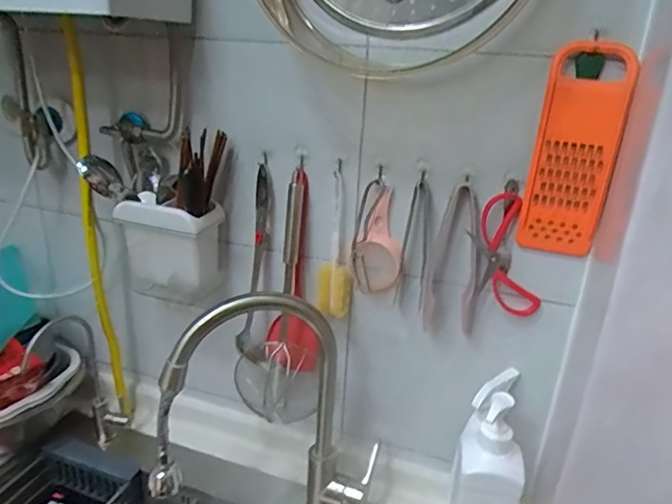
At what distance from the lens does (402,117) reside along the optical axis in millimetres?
676

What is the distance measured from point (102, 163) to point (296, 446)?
1.890 feet

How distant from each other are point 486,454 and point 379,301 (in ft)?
0.80

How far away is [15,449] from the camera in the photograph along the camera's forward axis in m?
0.90

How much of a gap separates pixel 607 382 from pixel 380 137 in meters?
0.39

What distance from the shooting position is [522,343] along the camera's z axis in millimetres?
730

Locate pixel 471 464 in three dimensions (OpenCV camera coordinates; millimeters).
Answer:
(171, 268, 667)

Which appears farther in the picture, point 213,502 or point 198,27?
point 213,502

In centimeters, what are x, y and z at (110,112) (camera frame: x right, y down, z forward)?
(-34.6, -21.4, 81.0)

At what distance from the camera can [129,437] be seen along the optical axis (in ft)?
3.09

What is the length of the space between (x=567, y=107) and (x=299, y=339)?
0.50 m

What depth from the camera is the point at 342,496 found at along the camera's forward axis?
784 millimetres

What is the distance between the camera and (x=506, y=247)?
0.69 m

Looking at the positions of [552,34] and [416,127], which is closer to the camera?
[552,34]

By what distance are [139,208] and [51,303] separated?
312 mm

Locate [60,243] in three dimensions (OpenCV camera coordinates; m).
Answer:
(-0.479, -0.015, 0.922)

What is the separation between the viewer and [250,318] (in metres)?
0.81

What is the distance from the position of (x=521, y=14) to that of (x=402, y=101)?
164 millimetres

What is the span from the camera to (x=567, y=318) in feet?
2.29

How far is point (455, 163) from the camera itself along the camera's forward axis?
67.6cm

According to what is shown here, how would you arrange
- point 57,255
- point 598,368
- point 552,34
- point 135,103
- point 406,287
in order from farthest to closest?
point 57,255, point 135,103, point 406,287, point 552,34, point 598,368

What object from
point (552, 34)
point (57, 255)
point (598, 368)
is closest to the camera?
point (598, 368)
